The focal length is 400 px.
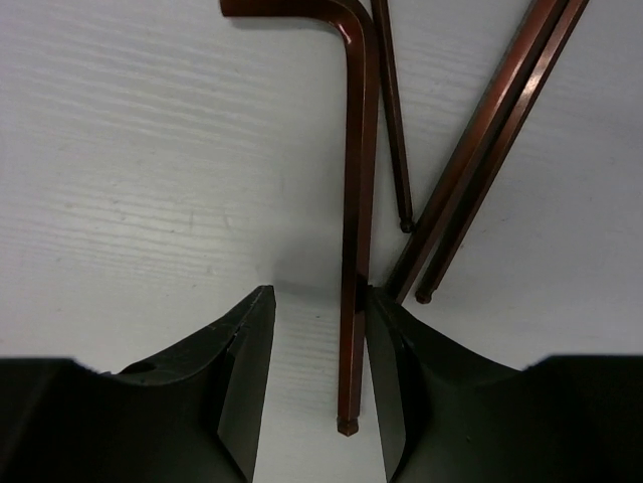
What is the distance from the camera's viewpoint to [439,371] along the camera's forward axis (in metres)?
0.07

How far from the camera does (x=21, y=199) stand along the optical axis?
14.2 centimetres

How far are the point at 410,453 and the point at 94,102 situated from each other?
0.14m

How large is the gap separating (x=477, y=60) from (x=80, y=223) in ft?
0.49

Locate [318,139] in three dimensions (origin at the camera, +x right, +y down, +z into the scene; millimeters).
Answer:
(0, -34, 134)

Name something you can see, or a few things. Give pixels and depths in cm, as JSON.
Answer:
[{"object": "L-shaped hex key", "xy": [358, 201], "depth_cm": 13.8}]

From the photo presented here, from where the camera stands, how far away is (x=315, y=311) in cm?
16.1

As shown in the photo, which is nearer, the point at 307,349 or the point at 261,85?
the point at 261,85

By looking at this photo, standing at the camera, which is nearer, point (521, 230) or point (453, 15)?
point (453, 15)

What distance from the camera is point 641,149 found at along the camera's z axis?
0.443 ft

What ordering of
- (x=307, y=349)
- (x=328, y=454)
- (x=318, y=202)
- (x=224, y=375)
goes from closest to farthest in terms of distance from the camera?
(x=224, y=375) → (x=318, y=202) → (x=307, y=349) → (x=328, y=454)

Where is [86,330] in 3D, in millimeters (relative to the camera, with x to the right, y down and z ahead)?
(-97, 38, 165)

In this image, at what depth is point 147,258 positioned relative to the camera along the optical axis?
151mm

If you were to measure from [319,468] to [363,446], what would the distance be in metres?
0.03

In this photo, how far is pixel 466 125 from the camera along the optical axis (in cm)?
13.2

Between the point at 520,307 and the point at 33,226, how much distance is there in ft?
0.63

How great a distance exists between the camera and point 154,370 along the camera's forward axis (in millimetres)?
70

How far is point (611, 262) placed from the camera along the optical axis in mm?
152
